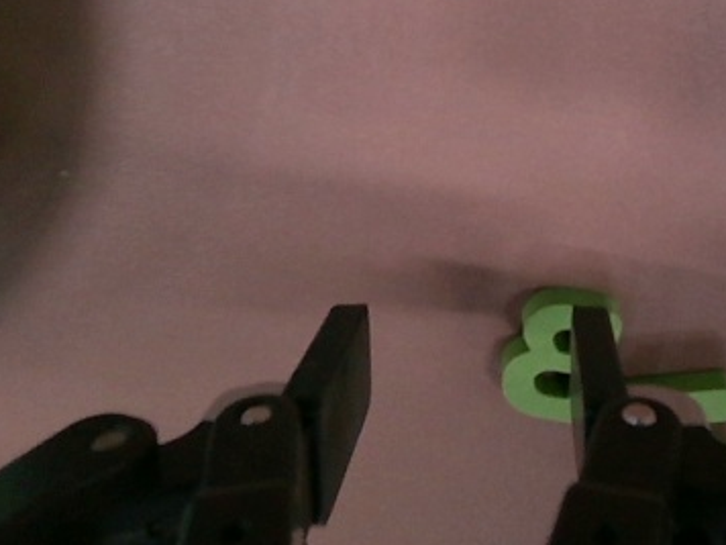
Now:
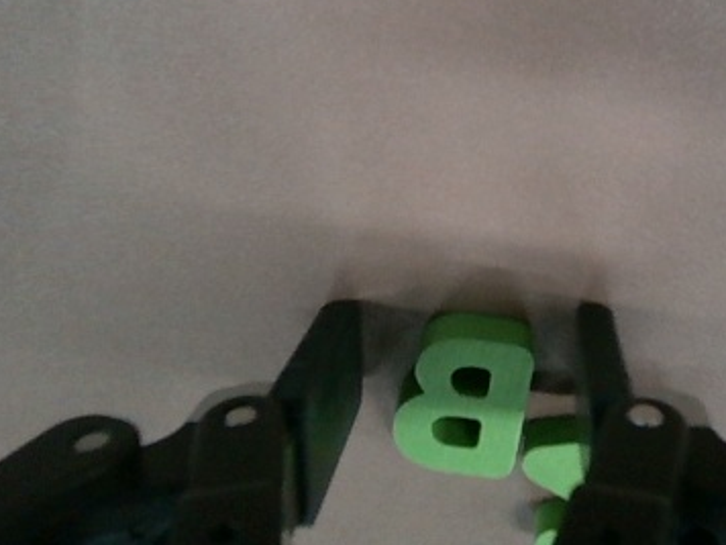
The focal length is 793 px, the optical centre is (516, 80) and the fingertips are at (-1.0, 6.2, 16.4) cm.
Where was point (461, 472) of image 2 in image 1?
[557, 419]
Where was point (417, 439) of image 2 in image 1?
[521, 391]
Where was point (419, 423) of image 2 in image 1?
[523, 377]
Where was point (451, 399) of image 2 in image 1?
[552, 356]
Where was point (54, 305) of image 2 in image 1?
[225, 273]
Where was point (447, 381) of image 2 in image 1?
[550, 341]
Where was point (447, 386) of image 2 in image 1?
[550, 346]
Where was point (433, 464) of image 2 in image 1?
[535, 412]
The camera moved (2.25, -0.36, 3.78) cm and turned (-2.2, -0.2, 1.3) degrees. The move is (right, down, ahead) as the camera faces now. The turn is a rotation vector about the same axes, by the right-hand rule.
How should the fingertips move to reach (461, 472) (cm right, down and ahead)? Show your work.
Same point in image 1: (557, 419)
Lens distortion: small
With the camera's turn undone = (557, 419) rotated by (2.2, 0.2, -1.3) degrees = (566, 383)
Disparity in x = 566 - 461 = 105 px
Pixels from centre = 566 - 516 = 50 px
Depth = (focal length * move right - pixels from centre * move ahead) / disparity = (793 * 2.25 - 50 * 3.78) / 105 = (1784.25 - 189) / 105 = 1595.25 / 105 = 15.2 cm
Right of the camera = (x - centre x) * depth / focal length = (461 - 516) * 15.2 / 793 = -1.1 cm
Down from the camera = (y - centre y) * depth / focal length = (472 - 80) * 15.2 / 793 = 7.5 cm
Offset = (right, down, depth) - fingertips = (-1.1, 7.5, 15.2) - (-1.0, 6.2, 16.4) = (-0.1, 1.3, -1.2) cm
Between the fingers? maybe
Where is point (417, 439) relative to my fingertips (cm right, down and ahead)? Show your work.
Same point in image 1: (521, 391)
Lens distortion: small
With the camera's turn undone = (521, 391) rotated by (2.2, 0.2, -1.3) degrees = (530, 356)
Disparity in x = 530 - 417 = 113 px
Pixels from centre = 530 - 516 = 14 px
Depth = (focal length * move right - pixels from centre * move ahead) / disparity = (793 * 2.25 - 14 * 3.78) / 113 = (1784.25 - 52.92) / 113 = 1731.33 / 113 = 15.3 cm
Right of the camera = (x - centre x) * depth / focal length = (417 - 516) * 15.3 / 793 = -1.9 cm
Down from the camera = (y - centre y) * depth / focal length = (439 - 80) * 15.3 / 793 = 6.9 cm
Offset = (right, down, depth) - fingertips = (-1.9, 6.9, 15.3) - (-1.0, 6.2, 16.4) = (-0.9, 0.7, -1.1) cm
Between the fingers? yes
